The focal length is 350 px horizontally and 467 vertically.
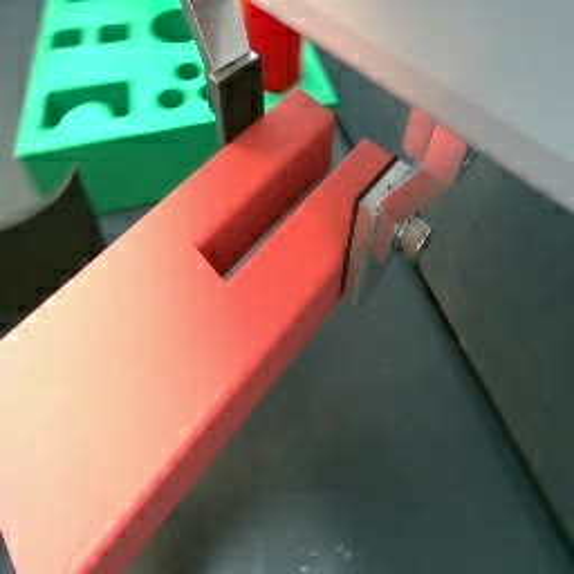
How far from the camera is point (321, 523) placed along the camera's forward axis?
0.597 feet

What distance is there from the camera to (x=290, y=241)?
0.13 meters

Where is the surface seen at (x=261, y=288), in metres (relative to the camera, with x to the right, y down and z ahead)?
(-0.006, 0.000, 0.119)

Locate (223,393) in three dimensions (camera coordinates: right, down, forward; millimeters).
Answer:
(-17, 24, 103)

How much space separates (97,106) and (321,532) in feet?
0.86

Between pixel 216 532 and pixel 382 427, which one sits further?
pixel 382 427

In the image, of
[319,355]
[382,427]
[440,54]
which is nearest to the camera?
[440,54]

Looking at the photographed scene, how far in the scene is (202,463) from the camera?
10.9 centimetres

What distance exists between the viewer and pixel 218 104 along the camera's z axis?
5.63 inches

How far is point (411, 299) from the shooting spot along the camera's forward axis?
24.9cm

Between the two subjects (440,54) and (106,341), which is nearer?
(440,54)

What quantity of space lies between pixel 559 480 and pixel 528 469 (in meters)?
0.02

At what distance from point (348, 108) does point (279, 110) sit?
0.621ft

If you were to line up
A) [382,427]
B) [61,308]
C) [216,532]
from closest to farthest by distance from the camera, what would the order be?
[61,308] < [216,532] < [382,427]

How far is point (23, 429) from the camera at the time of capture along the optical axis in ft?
0.32

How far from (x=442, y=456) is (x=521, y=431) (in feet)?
0.14

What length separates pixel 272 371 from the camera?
0.393 feet

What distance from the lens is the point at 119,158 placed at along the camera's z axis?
25.1 cm

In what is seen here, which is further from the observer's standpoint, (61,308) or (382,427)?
(382,427)

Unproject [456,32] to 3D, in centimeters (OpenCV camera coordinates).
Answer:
(3.1, -3.3, 6.0)

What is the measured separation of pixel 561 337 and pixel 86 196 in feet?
0.89

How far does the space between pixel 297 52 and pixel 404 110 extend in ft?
0.31

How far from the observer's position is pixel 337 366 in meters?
0.22
